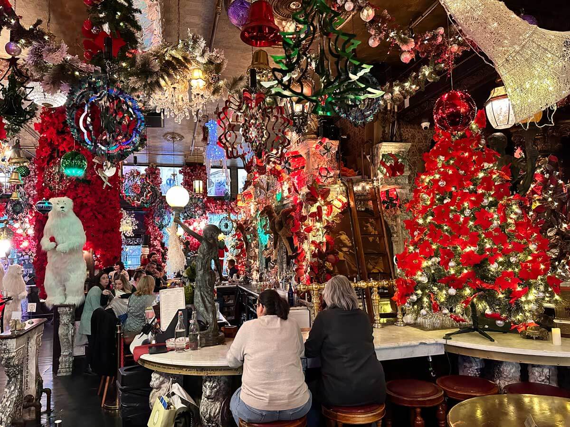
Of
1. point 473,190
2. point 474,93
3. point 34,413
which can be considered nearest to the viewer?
point 473,190

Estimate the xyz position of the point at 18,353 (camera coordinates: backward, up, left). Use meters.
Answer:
(-4.32, -1.48, 2.82)

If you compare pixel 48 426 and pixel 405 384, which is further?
pixel 48 426

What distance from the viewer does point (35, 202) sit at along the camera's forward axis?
6.93 meters

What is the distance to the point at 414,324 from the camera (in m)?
4.38

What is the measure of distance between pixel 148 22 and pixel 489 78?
437 centimetres

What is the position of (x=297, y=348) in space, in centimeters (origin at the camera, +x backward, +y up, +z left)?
(-292, -96, -9)

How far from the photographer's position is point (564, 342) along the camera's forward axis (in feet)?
11.7

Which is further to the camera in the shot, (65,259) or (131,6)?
(65,259)

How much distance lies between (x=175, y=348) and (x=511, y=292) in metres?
3.02

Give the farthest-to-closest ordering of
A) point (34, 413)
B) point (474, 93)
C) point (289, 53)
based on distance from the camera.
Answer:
point (474, 93)
point (34, 413)
point (289, 53)

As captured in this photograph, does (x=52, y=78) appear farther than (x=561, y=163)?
No

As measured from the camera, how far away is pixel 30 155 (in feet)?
47.5

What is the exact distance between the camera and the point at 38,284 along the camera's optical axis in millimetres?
6969

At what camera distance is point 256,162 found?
4.74m

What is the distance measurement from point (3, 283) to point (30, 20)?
5288 millimetres

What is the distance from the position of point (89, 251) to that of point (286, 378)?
6.44 m

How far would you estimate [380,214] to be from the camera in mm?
6801

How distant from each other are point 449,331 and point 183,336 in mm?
2574

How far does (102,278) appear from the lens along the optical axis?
678 centimetres

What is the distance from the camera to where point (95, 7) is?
2.93m

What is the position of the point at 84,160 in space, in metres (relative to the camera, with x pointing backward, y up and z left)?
(-5.41, 0.71, 2.66)

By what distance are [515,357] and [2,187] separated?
16.6 metres
